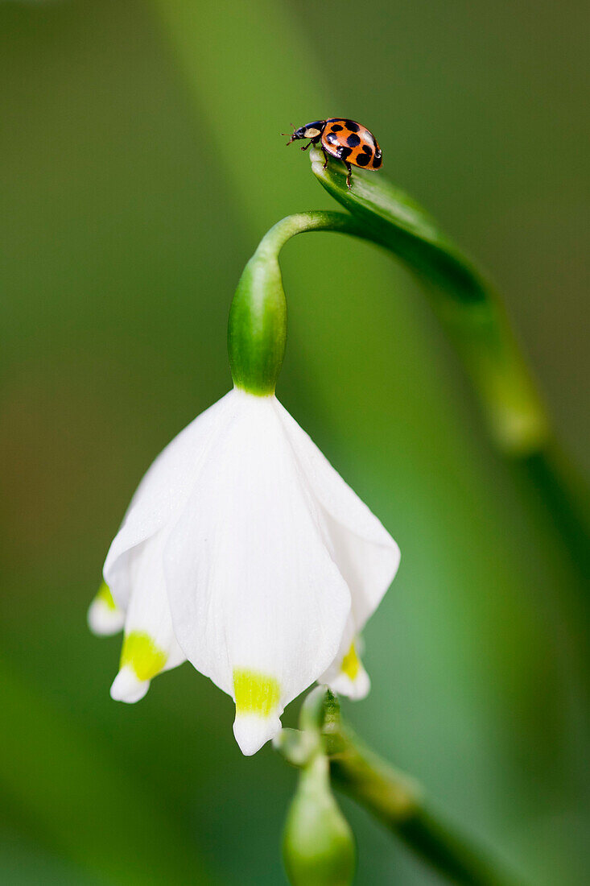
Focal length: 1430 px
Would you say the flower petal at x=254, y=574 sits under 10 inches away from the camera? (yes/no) Yes.
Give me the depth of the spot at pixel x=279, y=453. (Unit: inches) It's roughly 5.1 inches from the lens.
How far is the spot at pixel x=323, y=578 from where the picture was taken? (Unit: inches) Roughly 4.9 inches from the viewpoint.
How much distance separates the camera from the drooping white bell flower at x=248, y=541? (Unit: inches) Around 5.0 inches.
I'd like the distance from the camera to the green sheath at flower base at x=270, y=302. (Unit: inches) The depth is 4.9 inches.
